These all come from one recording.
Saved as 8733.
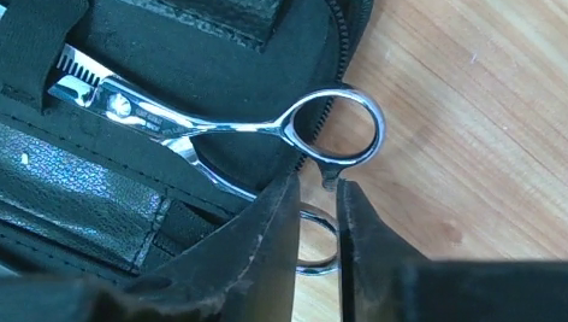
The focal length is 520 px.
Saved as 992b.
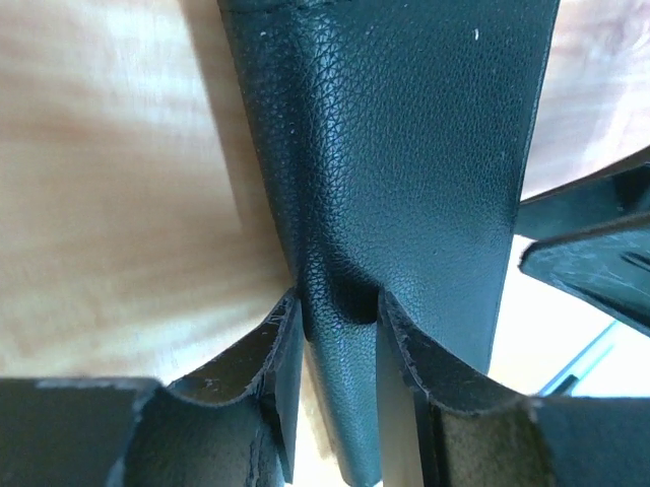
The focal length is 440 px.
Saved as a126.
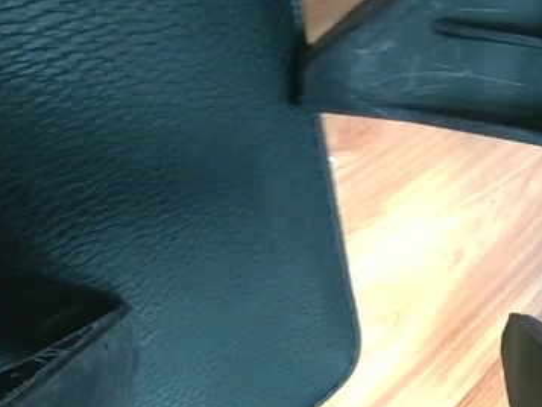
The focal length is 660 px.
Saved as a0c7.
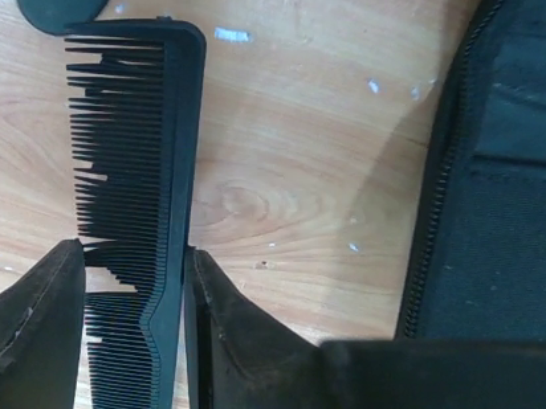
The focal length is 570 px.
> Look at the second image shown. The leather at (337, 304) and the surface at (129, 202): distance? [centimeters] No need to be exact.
7 centimeters
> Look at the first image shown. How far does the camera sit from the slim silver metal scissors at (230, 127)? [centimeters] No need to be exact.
About 15 centimeters.
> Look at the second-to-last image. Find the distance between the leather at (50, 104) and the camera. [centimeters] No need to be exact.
Looks like 14 centimeters.
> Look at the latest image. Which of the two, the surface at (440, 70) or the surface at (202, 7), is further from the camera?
That's the surface at (440, 70).
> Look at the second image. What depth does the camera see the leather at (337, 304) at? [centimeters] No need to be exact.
Looks like 14 centimeters.
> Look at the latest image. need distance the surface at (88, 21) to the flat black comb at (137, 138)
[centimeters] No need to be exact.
It comes to 3 centimeters.
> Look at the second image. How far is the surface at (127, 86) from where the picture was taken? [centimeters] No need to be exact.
9 centimeters.
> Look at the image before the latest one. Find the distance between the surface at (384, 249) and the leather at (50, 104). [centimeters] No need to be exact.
Estimated: 16 centimeters.
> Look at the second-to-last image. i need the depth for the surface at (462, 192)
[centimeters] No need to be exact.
Roughly 29 centimeters from the viewpoint.
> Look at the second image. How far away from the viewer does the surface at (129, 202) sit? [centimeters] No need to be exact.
The depth is 10 centimeters.
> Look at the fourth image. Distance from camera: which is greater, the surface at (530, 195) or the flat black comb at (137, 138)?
The surface at (530, 195) is farther.
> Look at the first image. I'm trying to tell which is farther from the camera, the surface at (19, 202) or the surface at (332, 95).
The surface at (19, 202) is deeper.
